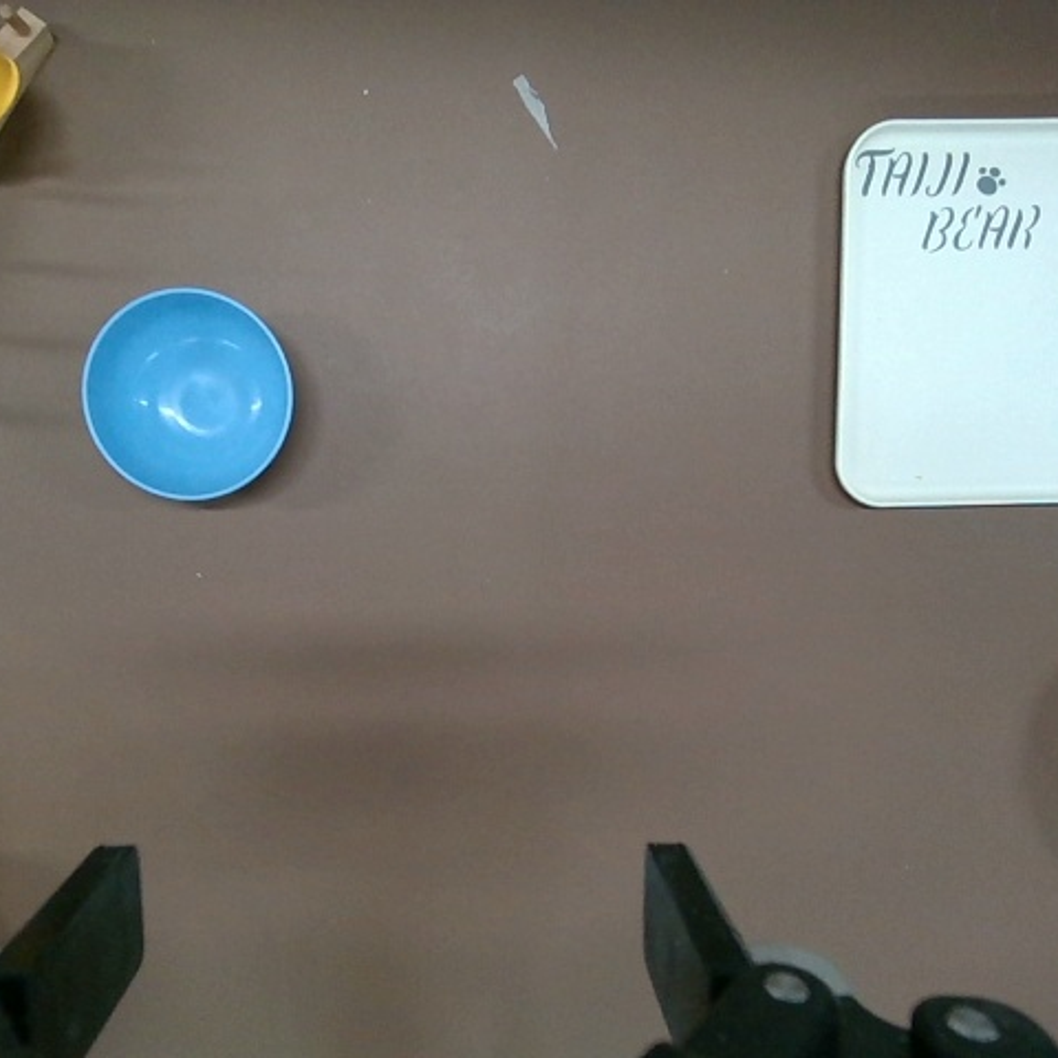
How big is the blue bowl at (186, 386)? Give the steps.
True size: about 13.4 cm
Edge pixels: (187, 289), (187, 499)
Apparent size = 499 - 289 = 210 px
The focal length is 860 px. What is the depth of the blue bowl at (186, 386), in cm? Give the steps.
Depth = focal length * true size / apparent size = 860 * 13.4 / 210 = 54.9 cm
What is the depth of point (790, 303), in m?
0.596
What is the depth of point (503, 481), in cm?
60.5
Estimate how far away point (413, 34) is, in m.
0.571
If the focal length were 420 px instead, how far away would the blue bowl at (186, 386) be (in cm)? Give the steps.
Depth = focal length * true size / apparent size = 420 * 13.4 / 210 = 26.8 cm
